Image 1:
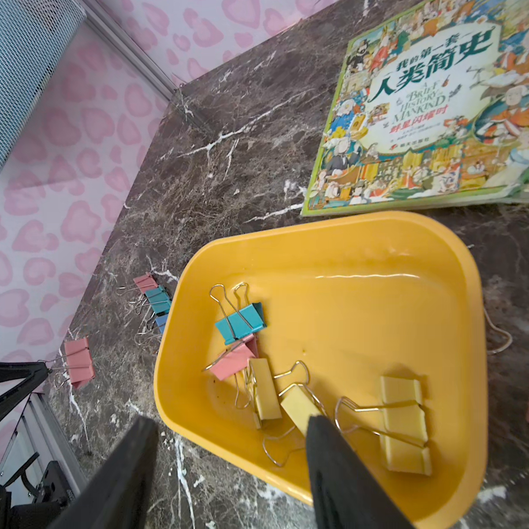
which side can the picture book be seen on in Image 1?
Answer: right
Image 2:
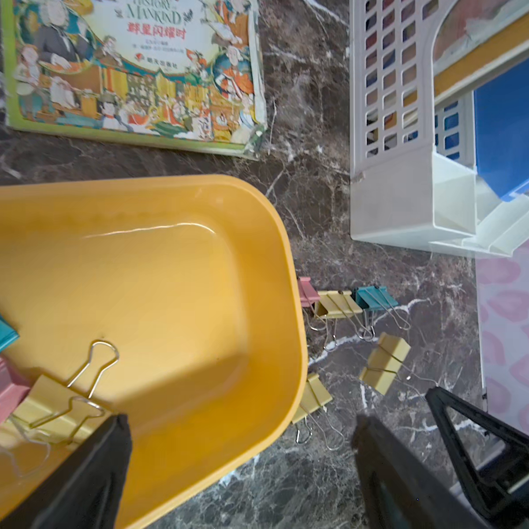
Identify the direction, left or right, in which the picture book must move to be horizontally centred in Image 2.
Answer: right
